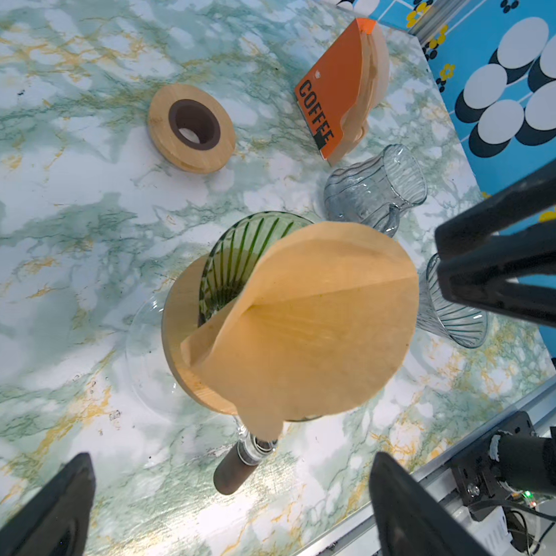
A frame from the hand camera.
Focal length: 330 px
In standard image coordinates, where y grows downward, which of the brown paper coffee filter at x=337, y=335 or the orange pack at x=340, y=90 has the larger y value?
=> the brown paper coffee filter
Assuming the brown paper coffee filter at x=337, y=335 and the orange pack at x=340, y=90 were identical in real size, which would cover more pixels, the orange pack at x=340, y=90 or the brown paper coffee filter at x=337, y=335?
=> the brown paper coffee filter
